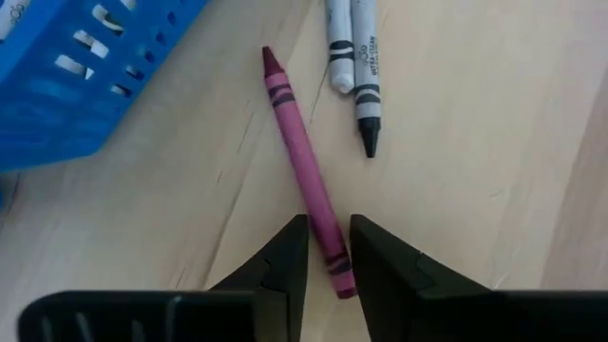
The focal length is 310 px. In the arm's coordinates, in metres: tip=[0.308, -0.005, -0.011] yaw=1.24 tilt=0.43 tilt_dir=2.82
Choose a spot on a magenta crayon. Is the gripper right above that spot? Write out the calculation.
Magenta crayon: pixel (324, 221)
Where the gripper would land: (330, 225)
Error right in the picture ≈ -0.003 m
Error up in the picture ≈ 0.002 m
Picture right, in the arm's axes = (cos(yaw), sin(yaw)) = (cos(1.24), sin(1.24)) = (0.325, 0.946)
Picture up, in the arm's axes = (-sin(yaw), cos(yaw)) = (-0.946, 0.325)
Move = error right · picture right + error up · picture up = -0.003 · (0.325, 0.946) + 0.002 · (-0.946, 0.325) = (-0.003, -0.002) m
New position = tip + move = (0.308, -0.005) + (-0.003, -0.002) = (0.305, -0.007) m
Length of the move = √((-0.003)² + (-0.002)²) = 0.004 m
Lined up (within 0.02 m)? 0.004 < 0.02, so yes
